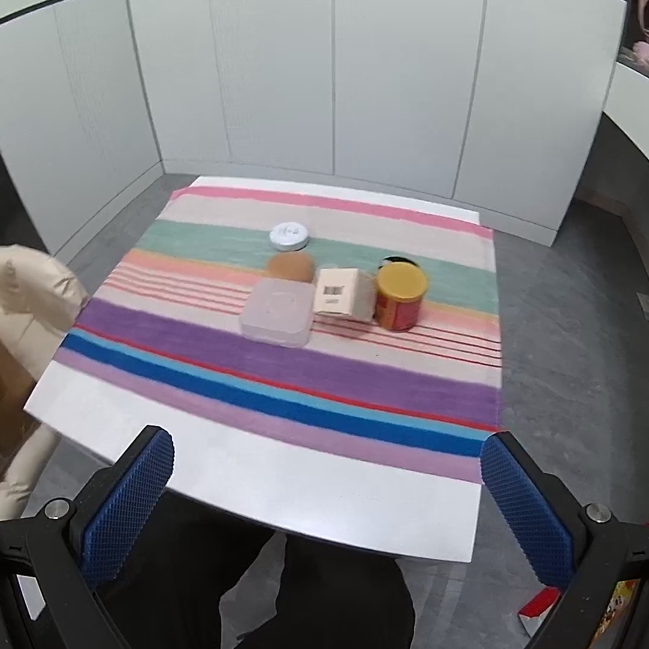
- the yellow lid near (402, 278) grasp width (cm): 5.7
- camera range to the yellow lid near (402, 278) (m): 0.402
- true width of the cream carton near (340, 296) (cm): 6.8
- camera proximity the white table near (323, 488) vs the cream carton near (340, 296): white table
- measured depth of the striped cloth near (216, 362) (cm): 41.0
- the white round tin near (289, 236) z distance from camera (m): 0.525
